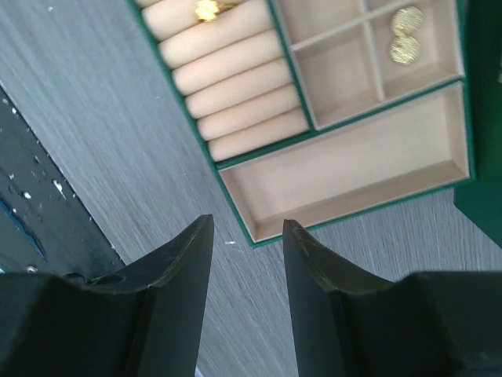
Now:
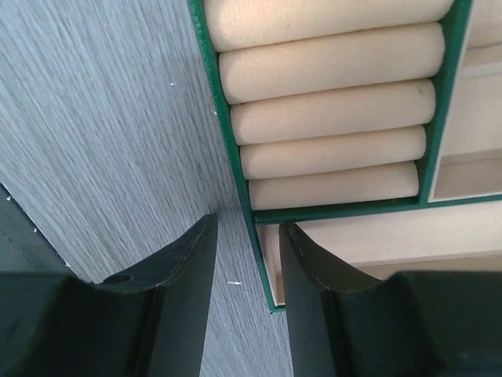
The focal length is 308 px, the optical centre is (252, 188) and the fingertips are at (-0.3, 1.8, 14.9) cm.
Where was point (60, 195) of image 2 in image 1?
[103, 186]
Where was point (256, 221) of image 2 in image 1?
[218, 168]
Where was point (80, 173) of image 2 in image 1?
[114, 167]
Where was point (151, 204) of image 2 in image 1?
[160, 182]
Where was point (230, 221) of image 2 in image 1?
[211, 185]
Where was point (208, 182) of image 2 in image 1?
[190, 158]
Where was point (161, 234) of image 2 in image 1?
[170, 206]
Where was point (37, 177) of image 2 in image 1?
[90, 176]
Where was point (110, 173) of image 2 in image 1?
[132, 163]
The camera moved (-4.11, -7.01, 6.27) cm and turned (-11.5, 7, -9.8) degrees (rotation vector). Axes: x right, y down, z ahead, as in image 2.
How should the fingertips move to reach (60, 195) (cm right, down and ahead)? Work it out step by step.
In image 1: (103, 186)
Lens distortion: small
Without the rotation = (103, 186) rotated by (11.5, -7, 9.8) degrees = (56, 89)
Parallax in y = 89 − 195 = -106 px
Pixels from centre = 89 − 188 = -99 px
Depth = (focal length × move down − pixels from centre × move ahead) / parallax = (308 × (-7.01) − (-99) × 6.27) / (-106) = (-2159.08 − (-620.73)) / (-106) = -1538.35 / (-106) = 14.5 cm
Right of the camera ≈ -9.2 cm
Down from the camera ≈ 0.3 cm
From the fingertips = (right, down, depth) − fingertips = (-9.2, 0.3, 14.5) − (-0.3, 1.8, 14.9) = (-8.9, -1.5, -0.4) cm
Between the fingers? no
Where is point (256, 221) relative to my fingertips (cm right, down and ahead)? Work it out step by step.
In image 1: (218, 168)
Lens distortion: small
Without the rotation = (218, 168) rotated by (11.5, -7, 9.8) degrees = (187, 94)
Parallax in y = 94 − 221 = -127 px
Pixels from centre = 94 − 188 = -94 px
Depth = (focal length × move down − pixels from centre × move ahead) / parallax = (308 × (-7.01) − (-94) × 6.27) / (-127) = (-2159.08 − (-589.38)) / (-127) = -1569.7 / (-127) = 12.4 cm
Right of the camera = (x − centre x) × depth / focal length = (256 − 252) × 12.4 / 308 = 0.2 cm
Down from the camera = (y − centre y) × depth / focal length = (221 − 188) × 12.4 / 308 = 1.3 cm
From the fingertips = (right, down, depth) − fingertips = (0.2, 1.3, 12.4) − (-0.3, 1.8, 14.9) = (0.5, -0.5, -2.5) cm
Between the fingers? no
